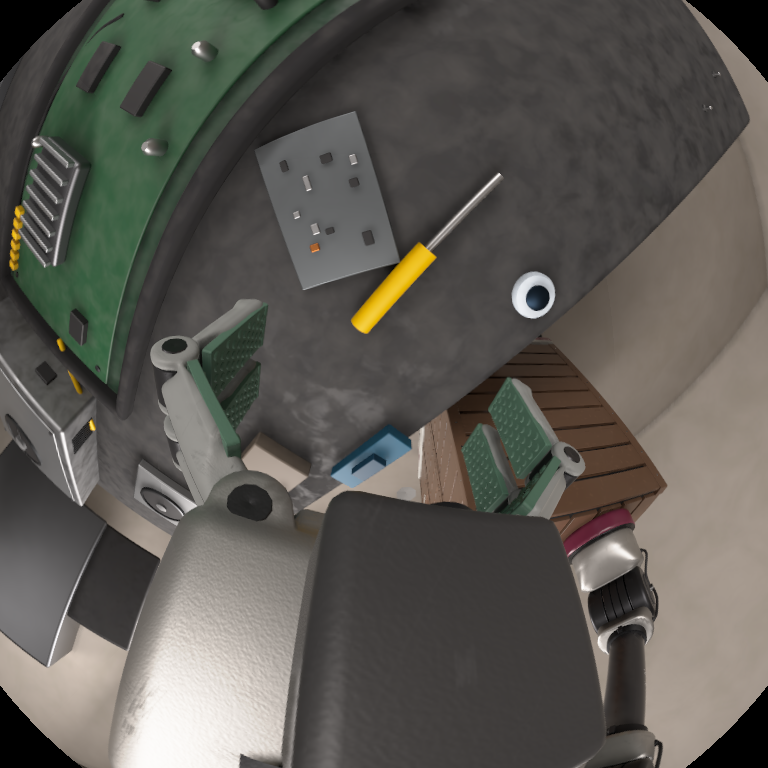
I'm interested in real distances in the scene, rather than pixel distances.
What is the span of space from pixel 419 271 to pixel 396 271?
27mm

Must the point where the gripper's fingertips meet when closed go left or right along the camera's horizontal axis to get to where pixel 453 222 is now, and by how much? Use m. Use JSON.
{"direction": "right", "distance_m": 0.082}

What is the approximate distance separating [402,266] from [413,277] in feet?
0.060

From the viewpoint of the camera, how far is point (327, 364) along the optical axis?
42.4 cm

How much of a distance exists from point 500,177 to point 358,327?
0.254 m

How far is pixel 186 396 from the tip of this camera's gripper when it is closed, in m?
0.087

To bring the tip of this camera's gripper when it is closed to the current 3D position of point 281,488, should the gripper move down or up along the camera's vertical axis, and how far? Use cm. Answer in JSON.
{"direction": "down", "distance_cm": 1.8}

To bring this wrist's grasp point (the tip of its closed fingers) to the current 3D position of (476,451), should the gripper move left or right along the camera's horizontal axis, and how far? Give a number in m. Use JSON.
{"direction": "right", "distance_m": 0.049}

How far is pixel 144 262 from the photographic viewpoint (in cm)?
31.3

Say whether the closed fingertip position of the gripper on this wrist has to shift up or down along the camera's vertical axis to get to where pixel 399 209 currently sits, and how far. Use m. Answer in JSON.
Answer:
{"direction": "up", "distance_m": 0.207}

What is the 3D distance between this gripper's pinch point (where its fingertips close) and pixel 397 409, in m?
0.335

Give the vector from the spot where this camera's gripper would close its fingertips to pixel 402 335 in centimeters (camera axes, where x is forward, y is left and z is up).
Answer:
(26.1, -2.8, 6.7)

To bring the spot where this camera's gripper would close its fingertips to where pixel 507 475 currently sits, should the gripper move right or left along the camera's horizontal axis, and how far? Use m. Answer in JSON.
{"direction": "right", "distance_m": 0.058}

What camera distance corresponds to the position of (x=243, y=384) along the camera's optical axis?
0.375 feet

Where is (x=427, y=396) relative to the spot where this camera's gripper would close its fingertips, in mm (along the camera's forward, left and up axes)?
(317, -70, -18)

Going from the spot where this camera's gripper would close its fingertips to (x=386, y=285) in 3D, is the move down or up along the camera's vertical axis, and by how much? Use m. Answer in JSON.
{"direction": "up", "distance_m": 0.118}

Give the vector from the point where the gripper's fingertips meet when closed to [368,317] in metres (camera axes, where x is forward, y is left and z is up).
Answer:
(0.219, 0.016, 0.083)

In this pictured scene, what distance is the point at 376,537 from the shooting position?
25mm

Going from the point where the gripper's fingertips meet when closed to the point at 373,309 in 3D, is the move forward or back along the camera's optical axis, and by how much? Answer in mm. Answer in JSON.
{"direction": "forward", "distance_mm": 213}

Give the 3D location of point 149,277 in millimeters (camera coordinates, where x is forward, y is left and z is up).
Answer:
(297, 324, 147)
